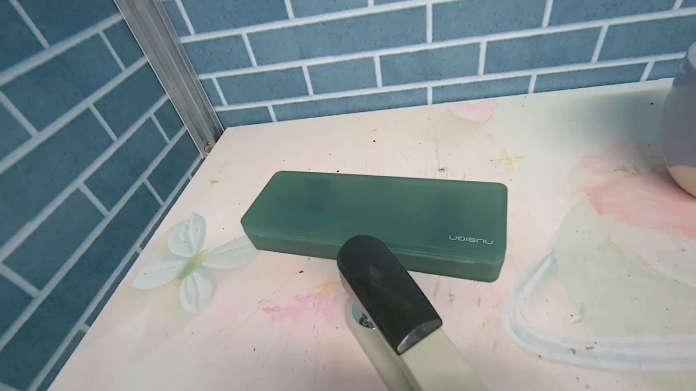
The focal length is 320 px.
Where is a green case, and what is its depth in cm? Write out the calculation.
Position in the image: (438, 223)
Opposite edges: (243, 216), (505, 233)
Span in pixels = sqrt((505 - 243)^2 + (233 - 216)^2) = 263 px
Actual span: about 20.0 cm
Depth = focal length * actual span / span in pixels = 320 * 20.0 / 263 = 24.3 cm
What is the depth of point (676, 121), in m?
0.221
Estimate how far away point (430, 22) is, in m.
0.349
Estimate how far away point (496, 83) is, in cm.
39.0
